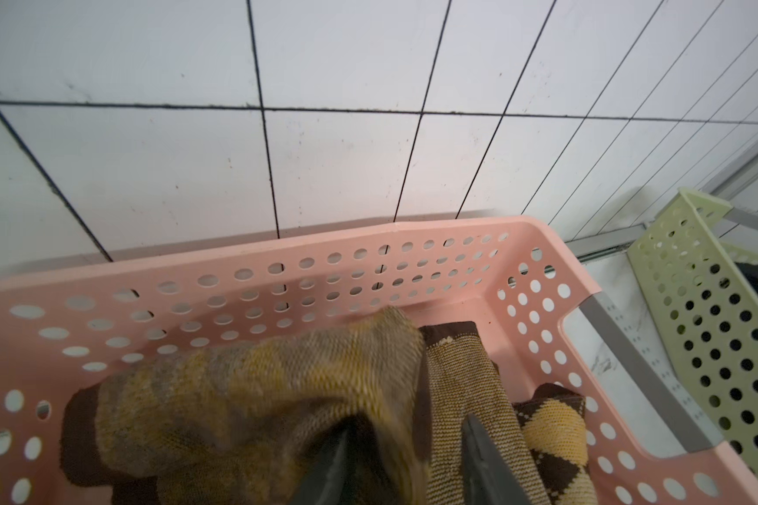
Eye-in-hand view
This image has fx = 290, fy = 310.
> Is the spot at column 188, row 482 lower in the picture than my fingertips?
Yes.
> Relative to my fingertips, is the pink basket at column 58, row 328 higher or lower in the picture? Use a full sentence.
In the picture, the pink basket at column 58, row 328 appears higher than the fingertips.
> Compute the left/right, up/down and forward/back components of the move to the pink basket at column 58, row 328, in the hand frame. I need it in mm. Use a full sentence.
In the end effector's own frame, reaching the pink basket at column 58, row 328 takes a move of 141 millimetres to the left, 10 millimetres up and 35 millimetres forward.
